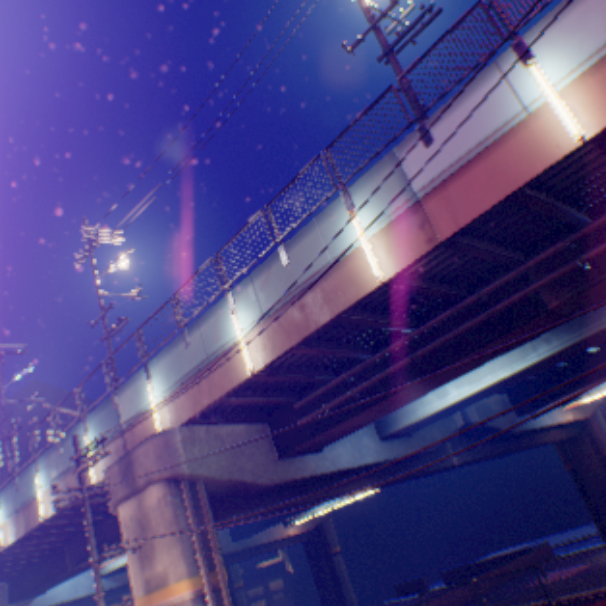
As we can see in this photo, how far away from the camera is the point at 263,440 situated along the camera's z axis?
21244 millimetres

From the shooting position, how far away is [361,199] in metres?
14.5

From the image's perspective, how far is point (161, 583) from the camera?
1858 cm

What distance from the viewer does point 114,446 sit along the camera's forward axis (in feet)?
73.6

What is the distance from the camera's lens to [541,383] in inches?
1263

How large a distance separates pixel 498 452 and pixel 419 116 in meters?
24.1

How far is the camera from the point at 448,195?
12905 millimetres

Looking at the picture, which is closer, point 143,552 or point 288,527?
point 143,552

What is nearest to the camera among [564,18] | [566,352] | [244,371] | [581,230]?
[564,18]

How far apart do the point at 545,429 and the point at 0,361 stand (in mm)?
30499

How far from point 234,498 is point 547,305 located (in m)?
12.1

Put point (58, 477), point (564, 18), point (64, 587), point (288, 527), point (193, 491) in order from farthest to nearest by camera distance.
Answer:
point (288, 527) > point (64, 587) > point (58, 477) > point (193, 491) > point (564, 18)

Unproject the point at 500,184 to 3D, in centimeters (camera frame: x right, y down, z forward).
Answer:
(384, -236, 1208)

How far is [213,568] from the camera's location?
60.5 feet

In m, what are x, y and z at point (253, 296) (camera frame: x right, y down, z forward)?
(-1.39, -0.25, 17.19)

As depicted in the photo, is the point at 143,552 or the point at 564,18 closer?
the point at 564,18

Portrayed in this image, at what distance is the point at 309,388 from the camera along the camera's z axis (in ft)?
67.0

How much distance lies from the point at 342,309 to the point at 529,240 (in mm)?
4743

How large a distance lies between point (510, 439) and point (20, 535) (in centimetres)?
2486

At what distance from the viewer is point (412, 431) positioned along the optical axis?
86.3ft

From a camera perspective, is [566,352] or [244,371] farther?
[566,352]

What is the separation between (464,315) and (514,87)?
643 cm

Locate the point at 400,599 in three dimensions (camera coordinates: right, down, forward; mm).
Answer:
(7228, 22056, 48723)
